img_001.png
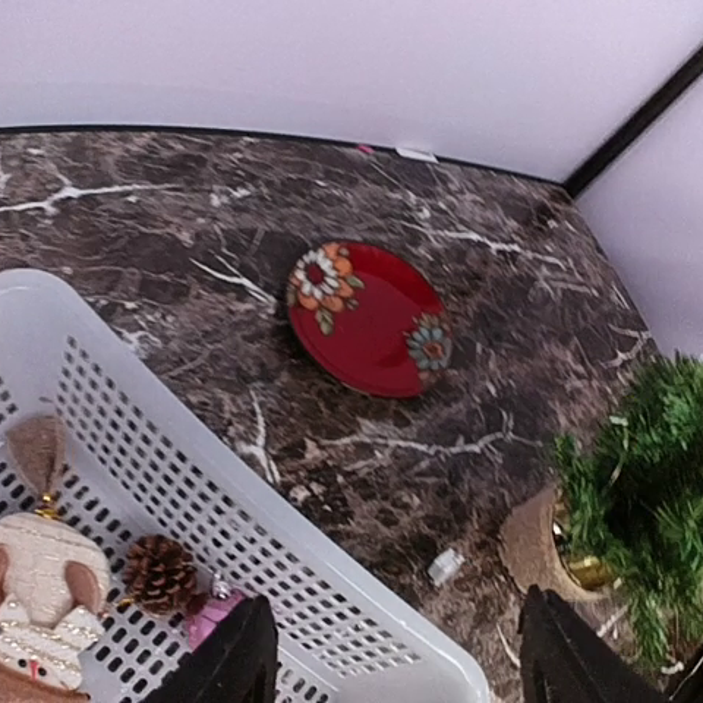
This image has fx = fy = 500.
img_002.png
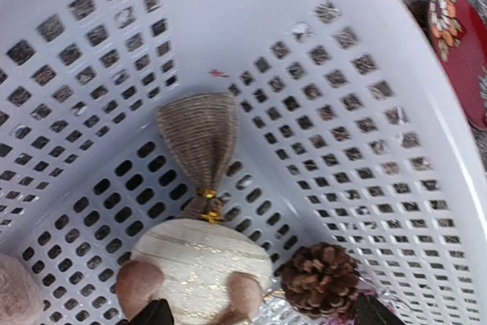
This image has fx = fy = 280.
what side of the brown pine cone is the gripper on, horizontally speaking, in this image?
left

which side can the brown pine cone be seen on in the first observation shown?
left

